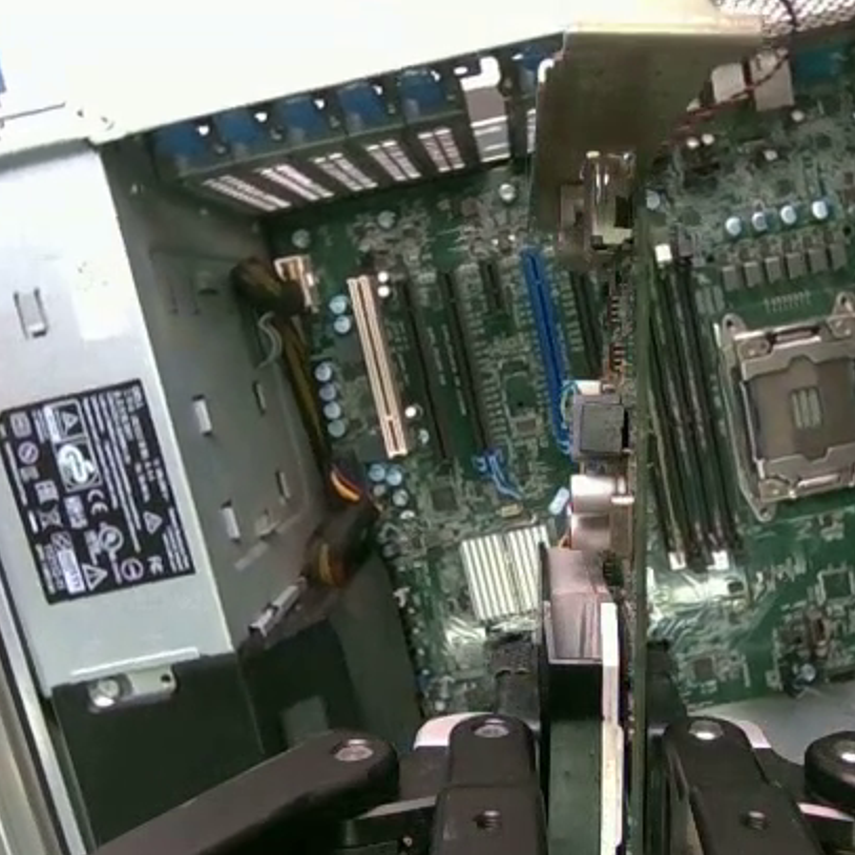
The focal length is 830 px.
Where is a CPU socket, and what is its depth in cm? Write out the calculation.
Position in the image: (803, 395)
Edge pixels: (790, 325), (821, 493)
Size in pixels = √((821 − 790)² + (493 − 325)²) = 171 px
Real size ≈ 8.3 cm
Depth = focal length × real size ÷ size in pixels = 830 × 8.3 ÷ 171 = 40.3 cm
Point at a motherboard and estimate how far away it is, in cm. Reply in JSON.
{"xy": [822, 444], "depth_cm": 40.1}
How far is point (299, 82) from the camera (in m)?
0.241
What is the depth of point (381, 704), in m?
0.338
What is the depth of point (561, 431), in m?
0.401
